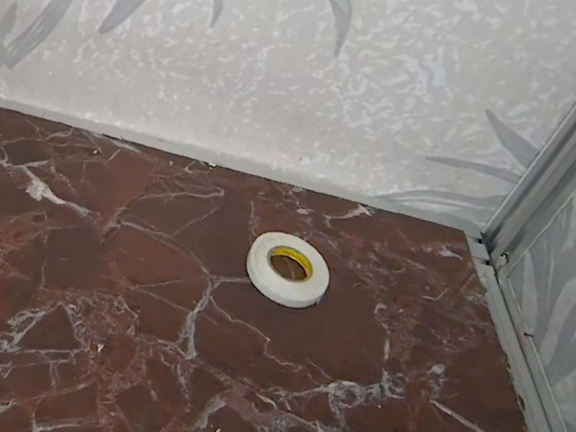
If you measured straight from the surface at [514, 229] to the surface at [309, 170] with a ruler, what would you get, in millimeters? about 221mm
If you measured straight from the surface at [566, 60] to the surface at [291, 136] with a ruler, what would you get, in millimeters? about 262mm
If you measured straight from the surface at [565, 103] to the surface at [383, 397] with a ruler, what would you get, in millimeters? about 336mm
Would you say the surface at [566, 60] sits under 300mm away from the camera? no
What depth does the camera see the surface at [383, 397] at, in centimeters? about 51cm
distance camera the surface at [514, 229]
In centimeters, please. about 72cm
